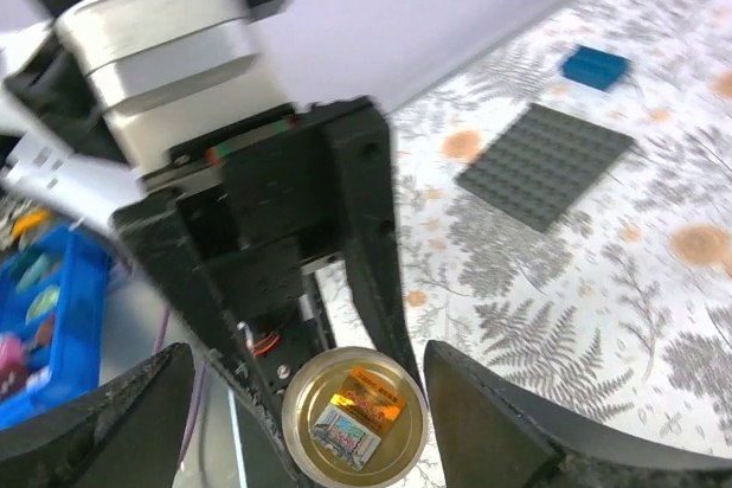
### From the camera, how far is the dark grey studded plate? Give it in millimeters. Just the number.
538

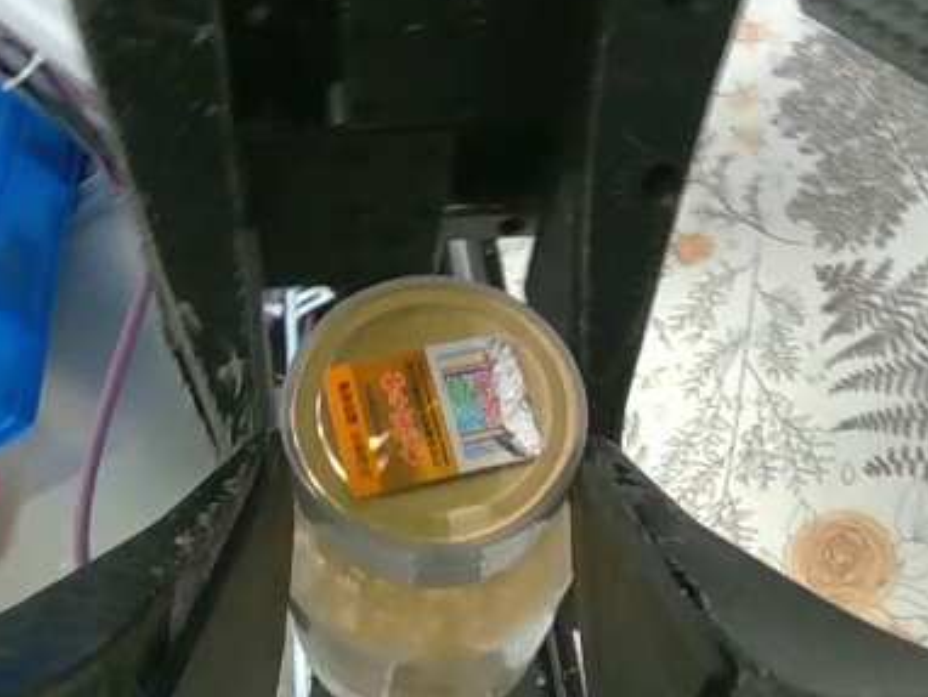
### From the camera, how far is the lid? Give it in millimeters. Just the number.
129

